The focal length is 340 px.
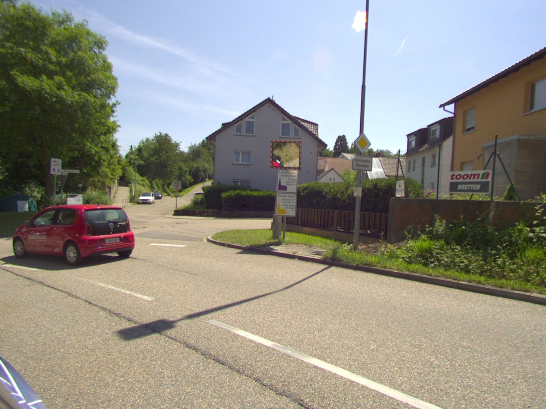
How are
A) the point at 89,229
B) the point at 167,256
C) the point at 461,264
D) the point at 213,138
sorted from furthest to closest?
the point at 213,138, the point at 167,256, the point at 89,229, the point at 461,264

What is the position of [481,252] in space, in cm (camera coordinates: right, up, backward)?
(419, -94, -679)

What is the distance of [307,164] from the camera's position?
2230 centimetres

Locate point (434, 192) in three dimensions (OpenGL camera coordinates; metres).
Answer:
(4.22, 0.31, -8.87)

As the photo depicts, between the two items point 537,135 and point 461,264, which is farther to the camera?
point 537,135

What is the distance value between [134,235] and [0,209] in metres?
15.6

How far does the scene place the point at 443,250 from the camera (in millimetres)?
7260

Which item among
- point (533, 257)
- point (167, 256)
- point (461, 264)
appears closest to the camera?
point (533, 257)

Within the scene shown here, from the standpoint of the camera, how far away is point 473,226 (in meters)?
7.18

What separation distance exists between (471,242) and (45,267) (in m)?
9.90

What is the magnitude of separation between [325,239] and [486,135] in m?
10.2

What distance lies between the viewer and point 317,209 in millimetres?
13781

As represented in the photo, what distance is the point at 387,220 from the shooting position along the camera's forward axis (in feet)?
33.5

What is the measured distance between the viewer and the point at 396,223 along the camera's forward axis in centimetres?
938

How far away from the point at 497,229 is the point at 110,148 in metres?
29.2

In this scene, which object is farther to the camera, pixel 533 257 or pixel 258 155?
pixel 258 155

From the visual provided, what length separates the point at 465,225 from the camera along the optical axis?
7368 millimetres

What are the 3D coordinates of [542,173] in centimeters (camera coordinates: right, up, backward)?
(980, 108, -1226)

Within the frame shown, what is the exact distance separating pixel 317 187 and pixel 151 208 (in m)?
33.3

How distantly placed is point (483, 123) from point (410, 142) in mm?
24160

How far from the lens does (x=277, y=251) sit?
9.92 meters

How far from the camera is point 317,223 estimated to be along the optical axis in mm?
13643

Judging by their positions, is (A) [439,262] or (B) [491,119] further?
(B) [491,119]
